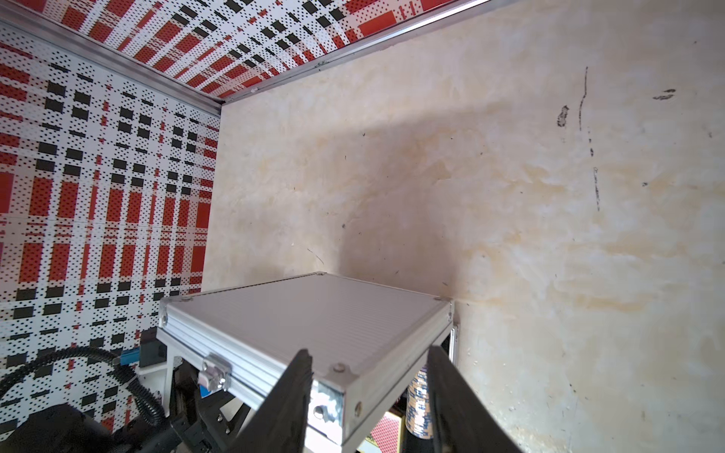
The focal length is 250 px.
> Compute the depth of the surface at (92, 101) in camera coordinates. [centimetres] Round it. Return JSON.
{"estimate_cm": 53}
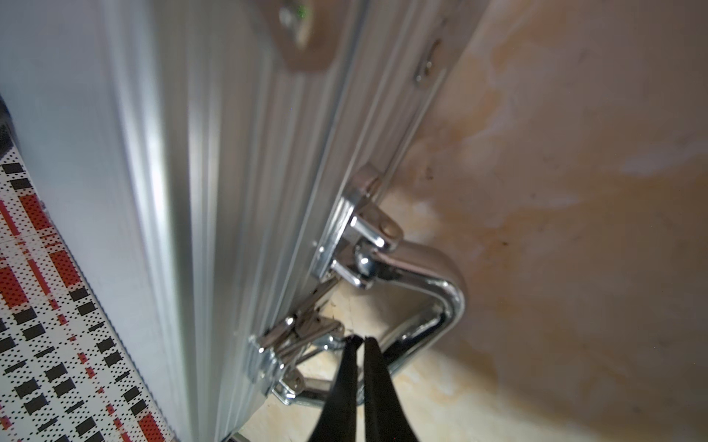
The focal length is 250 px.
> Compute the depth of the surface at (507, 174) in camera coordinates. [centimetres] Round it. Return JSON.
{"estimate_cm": 6}
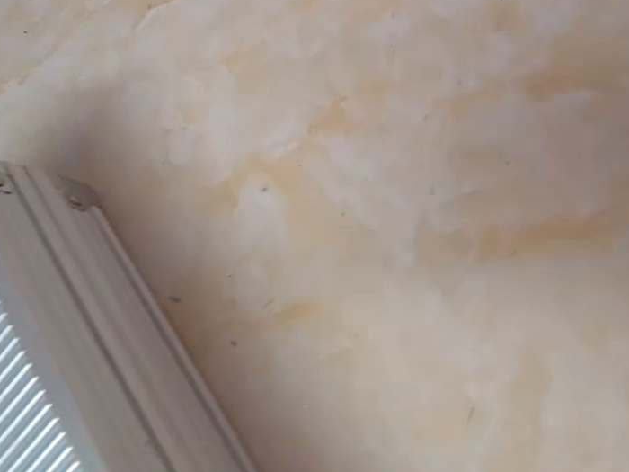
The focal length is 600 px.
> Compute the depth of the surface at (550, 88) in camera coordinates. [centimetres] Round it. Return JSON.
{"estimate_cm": 21}
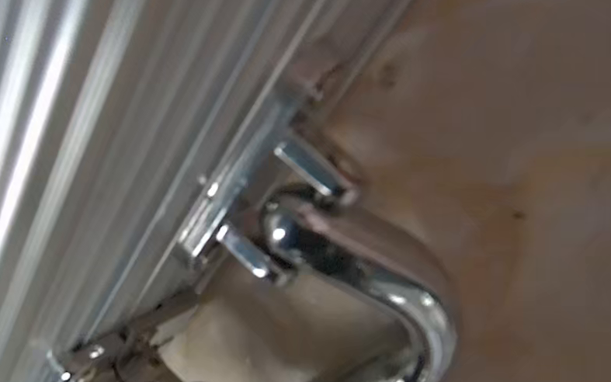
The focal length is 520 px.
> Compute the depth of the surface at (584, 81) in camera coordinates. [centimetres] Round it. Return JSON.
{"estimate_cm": 9}
